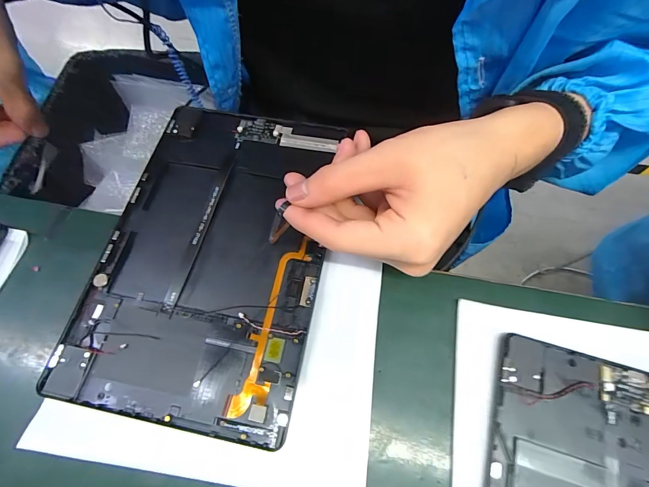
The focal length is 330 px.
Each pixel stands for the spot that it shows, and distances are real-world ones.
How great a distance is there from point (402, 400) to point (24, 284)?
0.895 feet

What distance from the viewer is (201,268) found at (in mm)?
233

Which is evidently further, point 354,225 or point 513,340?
point 513,340

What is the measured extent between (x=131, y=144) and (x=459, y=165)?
1.943ft

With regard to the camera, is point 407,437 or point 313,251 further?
point 313,251

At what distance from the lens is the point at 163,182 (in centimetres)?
26.6

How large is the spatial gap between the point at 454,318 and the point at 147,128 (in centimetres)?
59.6

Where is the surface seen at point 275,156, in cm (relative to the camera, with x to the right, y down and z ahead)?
(-4.1, -7.3, 27.7)

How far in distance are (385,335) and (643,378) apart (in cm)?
15.4

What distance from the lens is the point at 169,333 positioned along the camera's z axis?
0.217 m

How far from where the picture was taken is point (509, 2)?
18.4cm

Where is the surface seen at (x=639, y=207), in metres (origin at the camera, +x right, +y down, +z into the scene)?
(0.850, -0.097, 0.895)

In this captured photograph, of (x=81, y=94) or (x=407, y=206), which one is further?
(x=81, y=94)

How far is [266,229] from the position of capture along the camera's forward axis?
246 millimetres

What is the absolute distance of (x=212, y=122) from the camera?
0.288 metres

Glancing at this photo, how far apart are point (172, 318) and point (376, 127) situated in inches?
10.15

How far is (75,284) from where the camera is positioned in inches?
9.27

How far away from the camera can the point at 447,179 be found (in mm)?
174

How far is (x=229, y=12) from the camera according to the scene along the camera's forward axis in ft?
0.812

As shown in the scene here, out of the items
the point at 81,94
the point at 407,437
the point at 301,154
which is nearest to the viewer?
the point at 407,437

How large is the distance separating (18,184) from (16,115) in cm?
30.3

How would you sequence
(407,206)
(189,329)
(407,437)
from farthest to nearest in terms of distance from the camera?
(189,329), (407,437), (407,206)

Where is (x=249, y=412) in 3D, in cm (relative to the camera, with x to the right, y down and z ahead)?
(-4.4, 9.9, 19.4)
